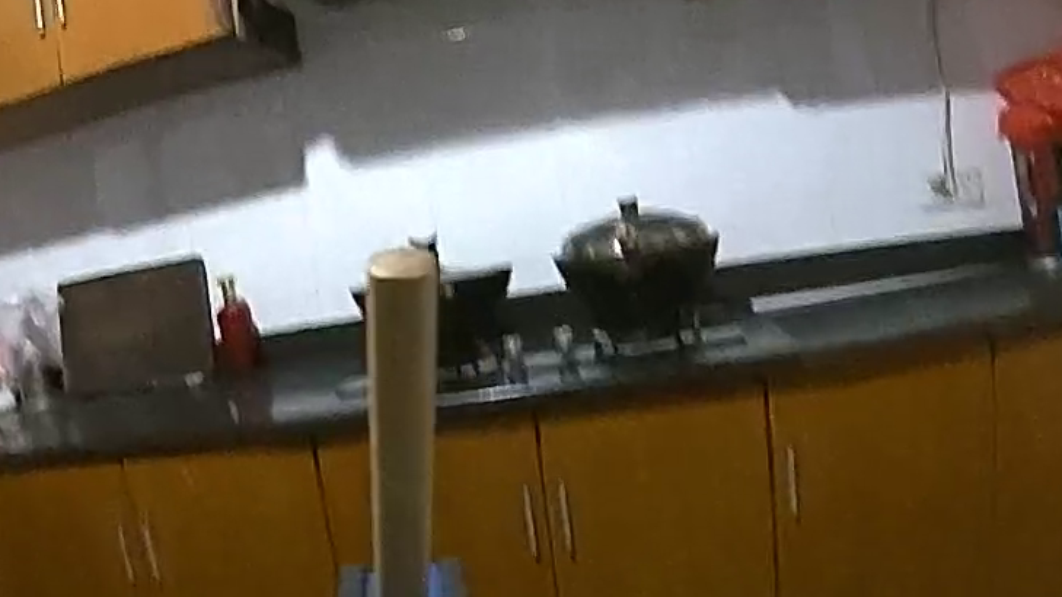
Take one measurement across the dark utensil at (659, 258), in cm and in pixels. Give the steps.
Real size ≈ 28.0 cm
Opposite edges: (586, 310), (708, 225)
Size in the image = √((708 − 586)² + (310 − 225)²) = 149 px
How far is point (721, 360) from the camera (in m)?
1.362
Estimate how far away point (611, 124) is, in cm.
187.8
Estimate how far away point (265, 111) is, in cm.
204.2
